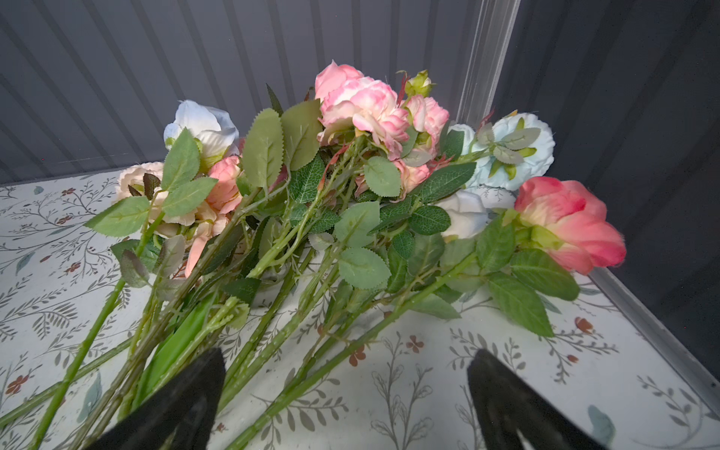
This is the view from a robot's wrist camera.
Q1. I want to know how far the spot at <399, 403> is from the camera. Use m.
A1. That's 0.167 metres.

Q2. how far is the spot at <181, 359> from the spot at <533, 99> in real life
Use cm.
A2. It's about 46.1 centimetres.

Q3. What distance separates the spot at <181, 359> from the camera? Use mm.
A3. 169 millimetres or so.

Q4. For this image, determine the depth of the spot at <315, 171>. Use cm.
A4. Its depth is about 23.1 centimetres.

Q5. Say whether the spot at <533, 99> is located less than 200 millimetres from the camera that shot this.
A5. No

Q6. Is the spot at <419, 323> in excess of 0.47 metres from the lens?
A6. No

